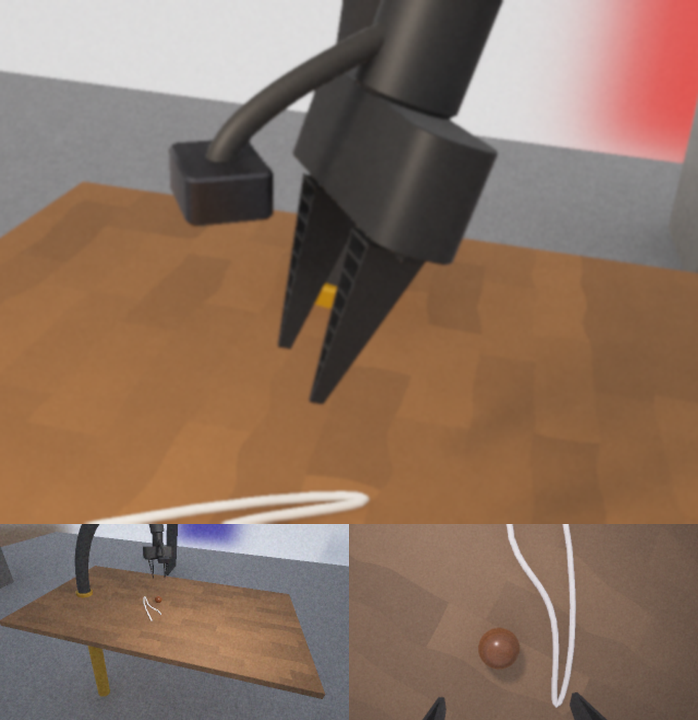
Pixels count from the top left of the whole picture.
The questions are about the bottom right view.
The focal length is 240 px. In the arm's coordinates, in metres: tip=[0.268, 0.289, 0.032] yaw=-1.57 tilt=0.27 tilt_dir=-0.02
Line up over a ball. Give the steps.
Ball: at (499, 648)
Spot straight below the gripper: (496, 647)
Error right in the image ≈ 0.002 m
Error up in the image ≈ -0.001 m
Image right, in the arm's axes = (cos(yaw), sin(yaw)) = (cos(-1.57), sin(-1.57)) = (0.001, -1.000)
Image up, in the arm's axes = (-sin(yaw), cos(yaw)) = (1.000, 0.001)
Move = error right × image right + error up × image up = 0.002 × (0.001, -1.000) + (-0.001) × (1.000, 0.001) = (-0.001, -0.002) m
Target = tip + move = (0.268, 0.289) + (-0.001, -0.002) = (0.267, 0.287) m
Length of the move = √((-0.001)² + (-0.002)²) = 0.002 m
Lined up before the move (within 0.02 m)? 0.002 < 0.02, so yes
